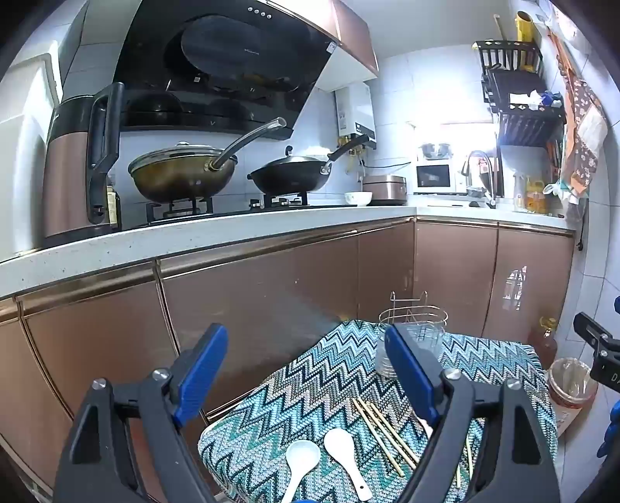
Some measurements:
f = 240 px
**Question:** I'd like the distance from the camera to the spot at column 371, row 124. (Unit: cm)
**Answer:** Approximately 153.6 centimeters.

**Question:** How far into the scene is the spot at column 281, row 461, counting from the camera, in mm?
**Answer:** Roughly 259 millimeters.

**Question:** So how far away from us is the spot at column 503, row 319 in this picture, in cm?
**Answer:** 87.2 centimeters or so.

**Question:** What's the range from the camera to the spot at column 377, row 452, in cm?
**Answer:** I'd estimate 26.1 centimeters.

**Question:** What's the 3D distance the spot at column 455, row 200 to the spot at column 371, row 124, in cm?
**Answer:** About 83.3 centimeters apart.

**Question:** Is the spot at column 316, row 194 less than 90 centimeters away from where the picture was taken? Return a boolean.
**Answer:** False

